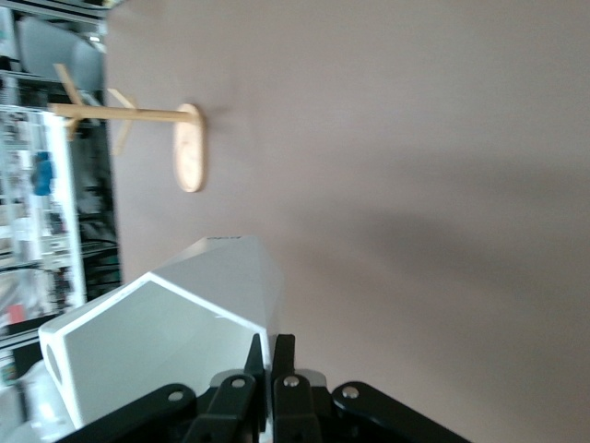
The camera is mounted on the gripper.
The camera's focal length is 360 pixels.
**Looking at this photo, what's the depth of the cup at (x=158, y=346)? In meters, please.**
0.178m

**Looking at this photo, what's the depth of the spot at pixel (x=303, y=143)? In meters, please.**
0.605m

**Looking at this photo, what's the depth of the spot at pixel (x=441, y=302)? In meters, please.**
0.454m

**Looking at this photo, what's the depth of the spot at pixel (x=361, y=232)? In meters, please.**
0.536m

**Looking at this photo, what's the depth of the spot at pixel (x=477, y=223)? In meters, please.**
0.407m

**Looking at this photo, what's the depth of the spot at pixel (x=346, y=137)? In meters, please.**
0.533m

